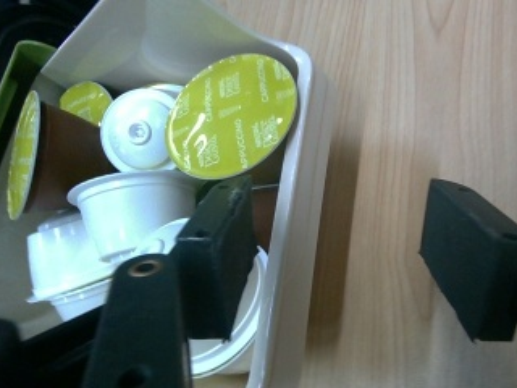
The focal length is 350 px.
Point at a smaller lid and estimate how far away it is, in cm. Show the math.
Pixel: (134, 120)
Edges: (137, 89), (137, 170)
Span in pixels = 170 − 89 = 81 px
True span ≈ 3.4 cm
Depth = focal length × true span ÷ span in pixels = 350 × 3.4 ÷ 81 = 14.7 cm
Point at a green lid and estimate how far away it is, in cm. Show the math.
Pixel: (231, 115)
Edges: (179, 168), (282, 65)
Span in pixels = √((282 − 179)² + (168 − 65)²) = 146 px
True span ≈ 5.3 cm
Depth = focal length × true span ÷ span in pixels = 350 × 5.3 ÷ 146 = 12.7 cm
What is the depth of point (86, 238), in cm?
14.9
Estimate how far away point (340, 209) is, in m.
0.17
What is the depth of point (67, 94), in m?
0.19
